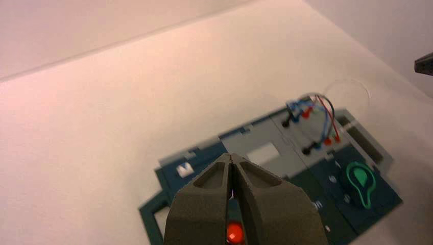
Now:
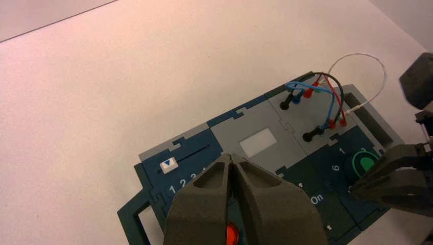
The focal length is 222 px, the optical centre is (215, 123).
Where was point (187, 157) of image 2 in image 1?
[201, 164]
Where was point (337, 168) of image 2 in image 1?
[333, 178]
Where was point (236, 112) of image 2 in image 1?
[244, 128]
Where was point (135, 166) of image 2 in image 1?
[155, 170]
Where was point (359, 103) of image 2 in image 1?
[351, 123]
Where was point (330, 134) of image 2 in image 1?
[326, 149]
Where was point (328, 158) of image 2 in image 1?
[325, 170]
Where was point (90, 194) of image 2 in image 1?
[108, 200]
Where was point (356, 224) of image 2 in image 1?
[352, 229]
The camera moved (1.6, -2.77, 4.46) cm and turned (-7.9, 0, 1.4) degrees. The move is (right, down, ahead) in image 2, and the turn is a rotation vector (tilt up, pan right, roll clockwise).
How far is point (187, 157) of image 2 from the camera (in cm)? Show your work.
Same point in image 1: (201, 164)
Lens distortion: small
Without the rotation = (201, 164) rotated by (7.9, 0, -1.4) degrees = (202, 133)
Disparity in y = 133 − 157 = -24 px
Pixels from centre = 133 − 123 = 10 px
Depth = (focal length × move down − pixels from centre × move ahead) ÷ disparity = (222 × (-2.77) − 10 × 4.46) ÷ (-24) = (-614.94 − 44.6) ÷ (-24) = -659.54 ÷ (-24) = 27.5 cm
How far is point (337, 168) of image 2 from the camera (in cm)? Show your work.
Same point in image 1: (333, 178)
Lens distortion: small
Without the rotation = (333, 178) rotated by (7.9, 0, -1.4) degrees = (331, 144)
Disparity in y = 144 − 168 = -24 px
Pixels from centre = 144 − 123 = 21 px
Depth = (focal length × move down − pixels from centre × move ahead) ÷ disparity = (222 × (-2.77) − 21 × 4.46) ÷ (-24) = (-614.94 − 93.66) ÷ (-24) = -708.6 ÷ (-24) = 29.5 cm
